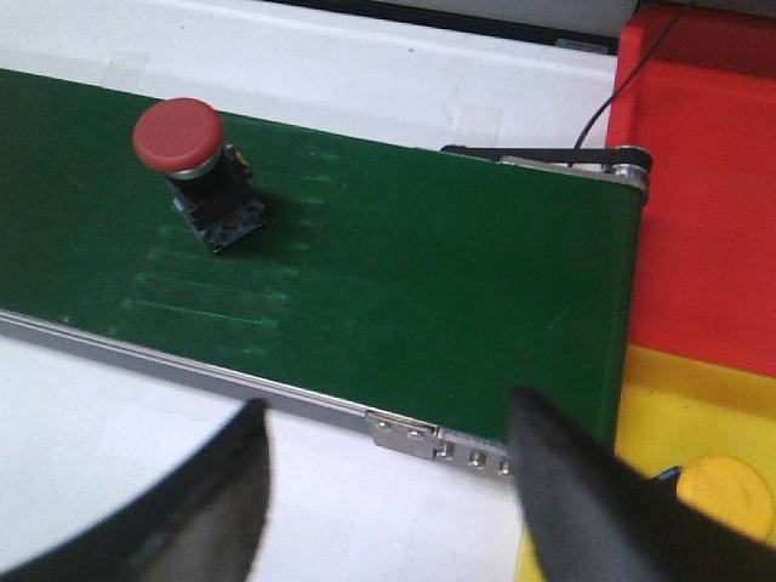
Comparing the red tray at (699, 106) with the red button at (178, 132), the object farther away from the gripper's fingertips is the red tray.
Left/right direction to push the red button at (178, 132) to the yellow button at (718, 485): right.
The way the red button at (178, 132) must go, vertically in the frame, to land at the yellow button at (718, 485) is down.
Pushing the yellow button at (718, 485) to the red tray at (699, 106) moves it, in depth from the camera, farther
